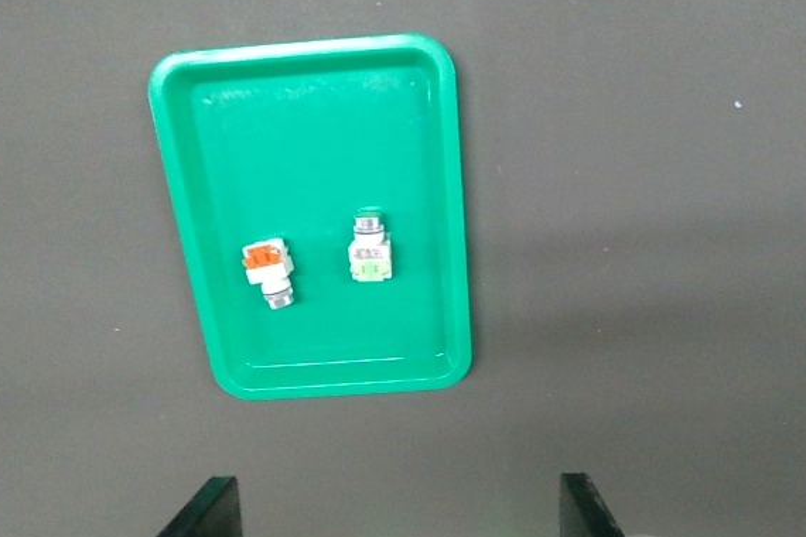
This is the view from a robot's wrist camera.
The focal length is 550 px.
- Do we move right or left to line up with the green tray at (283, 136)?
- left
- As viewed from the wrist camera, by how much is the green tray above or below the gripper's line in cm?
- up: 18.7cm
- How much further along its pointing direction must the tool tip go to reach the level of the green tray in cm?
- about 35.8cm
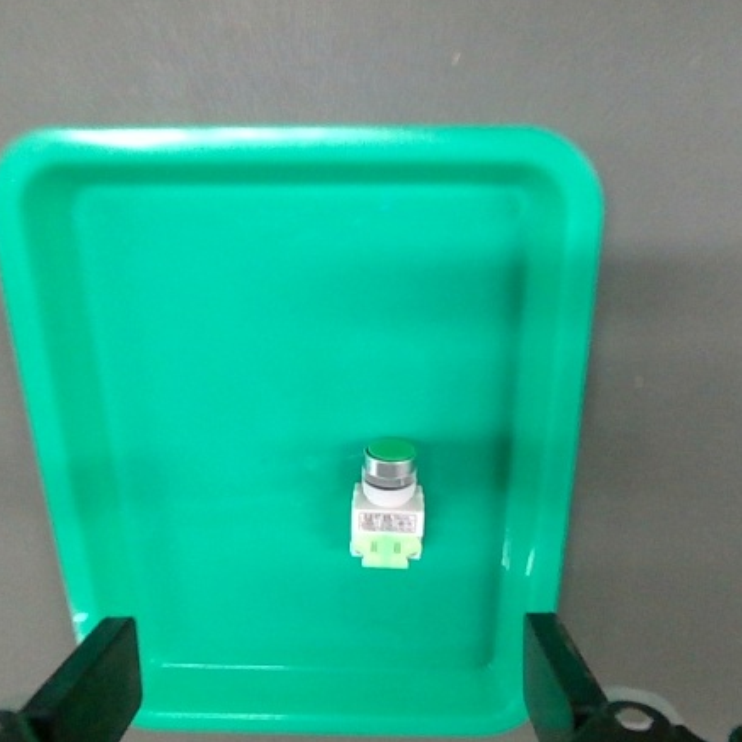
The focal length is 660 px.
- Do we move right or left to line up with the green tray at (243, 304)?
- left
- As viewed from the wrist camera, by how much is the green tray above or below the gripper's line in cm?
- up: 9.9cm
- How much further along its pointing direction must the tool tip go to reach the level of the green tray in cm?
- about 16.5cm
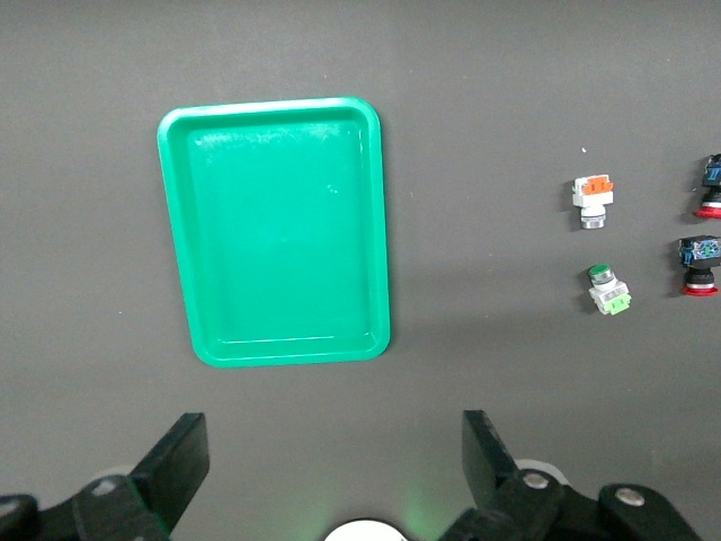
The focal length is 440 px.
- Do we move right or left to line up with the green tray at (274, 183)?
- left
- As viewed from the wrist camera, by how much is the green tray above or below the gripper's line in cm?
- up: 14.4cm
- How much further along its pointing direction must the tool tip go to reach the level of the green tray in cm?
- about 40.3cm
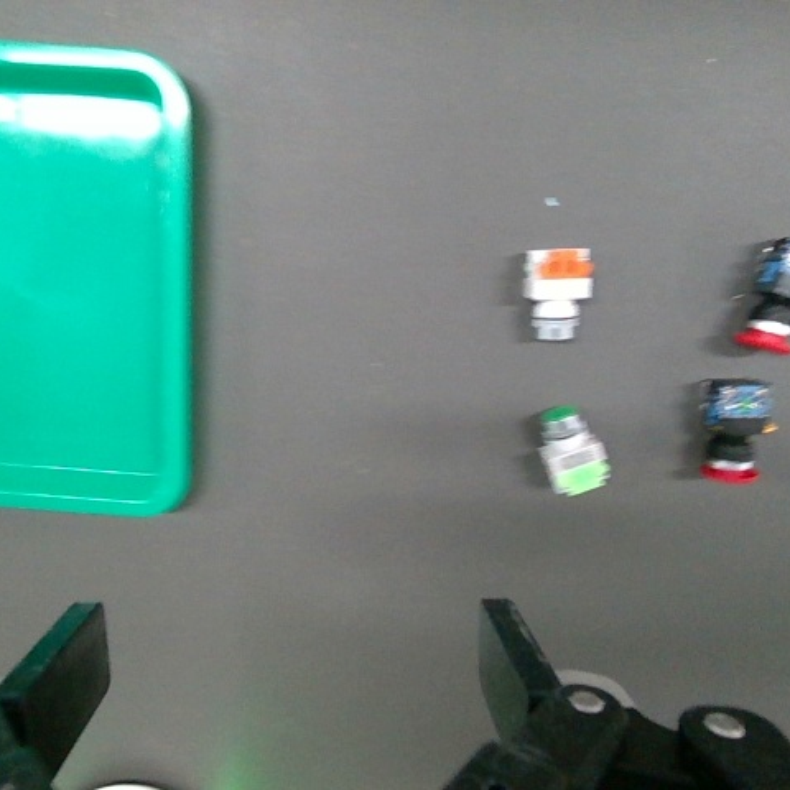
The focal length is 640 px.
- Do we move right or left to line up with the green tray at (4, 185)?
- left
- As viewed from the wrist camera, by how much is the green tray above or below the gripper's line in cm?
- up: 19.4cm
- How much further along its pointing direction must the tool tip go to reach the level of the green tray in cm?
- about 31.7cm
